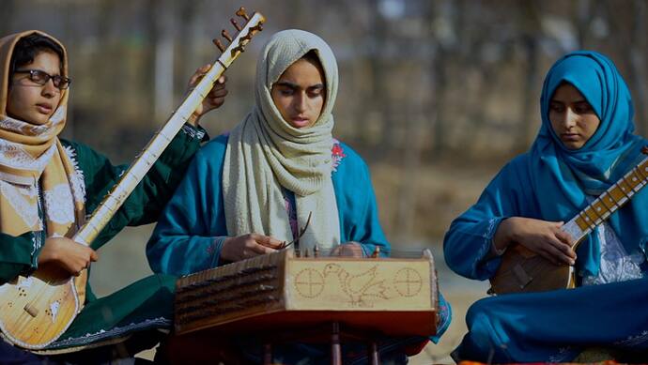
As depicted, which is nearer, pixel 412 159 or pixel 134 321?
pixel 134 321

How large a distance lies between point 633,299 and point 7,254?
2.58 meters

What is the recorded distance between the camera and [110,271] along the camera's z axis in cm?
3215

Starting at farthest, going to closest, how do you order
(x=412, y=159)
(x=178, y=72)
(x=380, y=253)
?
(x=178, y=72) > (x=412, y=159) > (x=380, y=253)

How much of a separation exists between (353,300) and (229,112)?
42.7 meters

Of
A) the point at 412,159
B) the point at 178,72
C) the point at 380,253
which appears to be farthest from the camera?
the point at 178,72

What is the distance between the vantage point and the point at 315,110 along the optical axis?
11.8m

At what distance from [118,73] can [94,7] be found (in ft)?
9.73

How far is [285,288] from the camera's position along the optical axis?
977cm

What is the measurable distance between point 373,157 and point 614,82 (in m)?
37.5

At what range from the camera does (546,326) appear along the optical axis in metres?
11.2

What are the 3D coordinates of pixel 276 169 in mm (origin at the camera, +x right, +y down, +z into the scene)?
(-208, -58, 11726)

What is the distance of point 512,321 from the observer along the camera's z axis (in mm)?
11227

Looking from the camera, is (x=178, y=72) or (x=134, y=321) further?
(x=178, y=72)

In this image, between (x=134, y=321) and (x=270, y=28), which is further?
(x=270, y=28)

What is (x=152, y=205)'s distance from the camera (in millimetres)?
12080

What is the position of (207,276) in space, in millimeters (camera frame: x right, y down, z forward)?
(-456, 366, 10428)

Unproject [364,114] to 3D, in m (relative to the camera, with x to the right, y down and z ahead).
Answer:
(0.83, -1.37, 54.16)

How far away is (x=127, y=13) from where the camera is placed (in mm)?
61044

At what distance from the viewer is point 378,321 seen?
10405mm

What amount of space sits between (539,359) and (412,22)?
161 ft

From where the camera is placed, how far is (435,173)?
156 ft

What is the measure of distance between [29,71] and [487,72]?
45.7m
